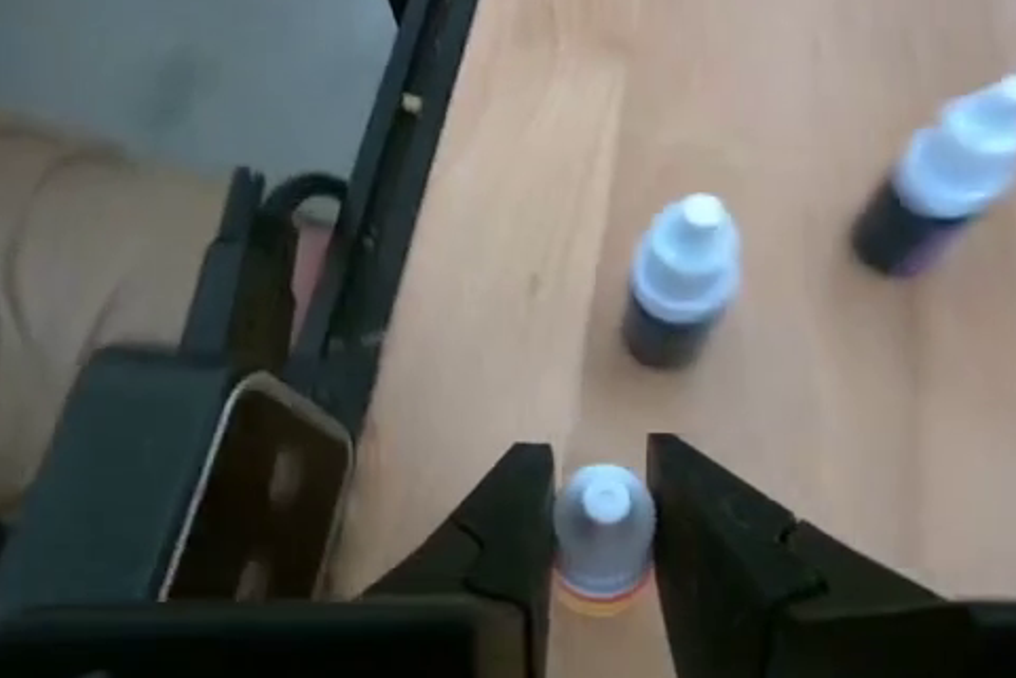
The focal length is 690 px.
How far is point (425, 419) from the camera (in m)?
0.14
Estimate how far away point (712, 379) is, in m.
0.14
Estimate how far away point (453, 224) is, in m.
0.16
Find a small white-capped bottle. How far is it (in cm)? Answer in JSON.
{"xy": [957, 170], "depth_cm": 12.0}
